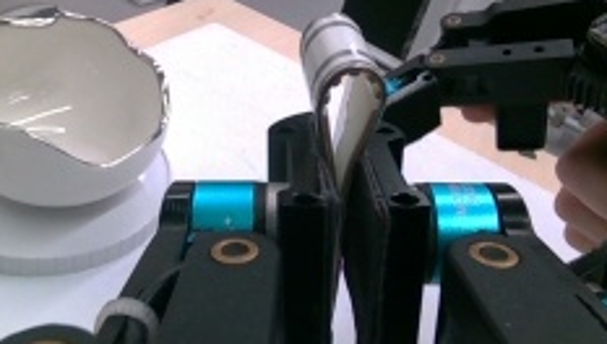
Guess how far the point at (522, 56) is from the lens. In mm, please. Approximately 187 millimeters.
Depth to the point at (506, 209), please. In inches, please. 3.3 inches or so.
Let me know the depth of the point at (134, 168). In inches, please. It's about 13.5 inches away.
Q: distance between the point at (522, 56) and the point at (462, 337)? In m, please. About 0.140 meters.
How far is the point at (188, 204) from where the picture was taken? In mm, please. That's 87 millimeters.
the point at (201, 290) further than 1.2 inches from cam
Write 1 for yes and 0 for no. 1
